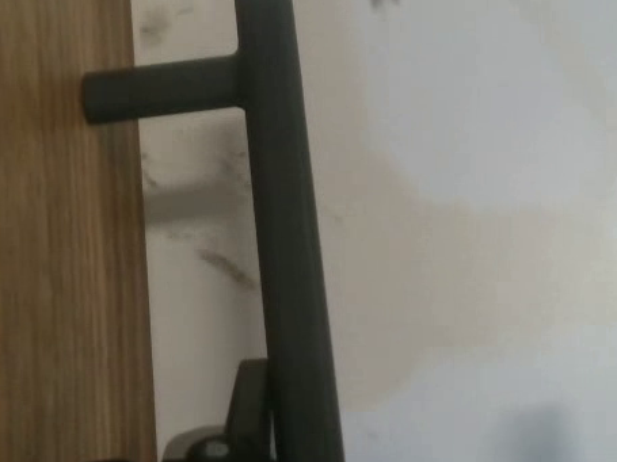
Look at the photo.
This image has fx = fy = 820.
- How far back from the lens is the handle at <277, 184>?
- 187 mm
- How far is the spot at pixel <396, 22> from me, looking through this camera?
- 279 mm
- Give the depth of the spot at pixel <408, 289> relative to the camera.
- 255 mm
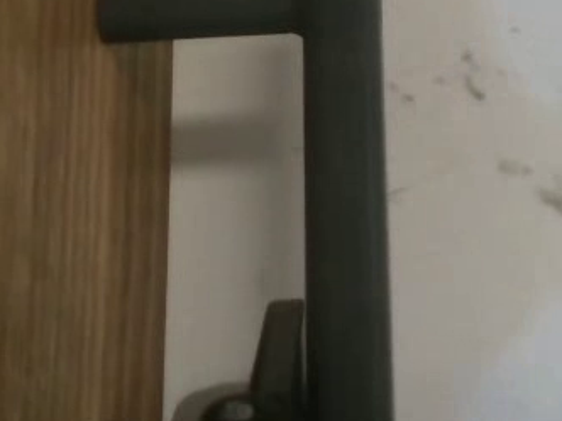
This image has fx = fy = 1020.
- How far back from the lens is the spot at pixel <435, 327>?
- 244 mm
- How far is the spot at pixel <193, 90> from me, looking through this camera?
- 268 mm
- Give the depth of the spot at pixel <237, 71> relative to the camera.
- 267 mm
